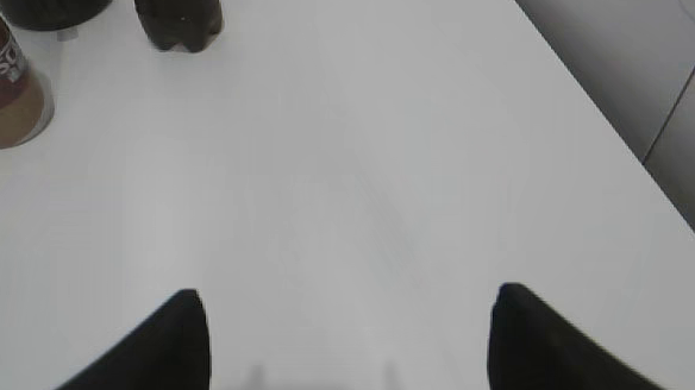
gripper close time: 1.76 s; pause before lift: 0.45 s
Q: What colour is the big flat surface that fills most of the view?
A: It is a pale greyish white.
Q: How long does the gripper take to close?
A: 1.76 s
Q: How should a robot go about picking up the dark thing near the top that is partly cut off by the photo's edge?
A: Move the camera to see all of it first, then grip it gently around its sides.
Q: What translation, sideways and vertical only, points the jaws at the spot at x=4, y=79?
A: Left by 18.8 centimetres, then up by 0.5 centimetres.
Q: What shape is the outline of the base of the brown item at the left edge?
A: Rounded, like a circle
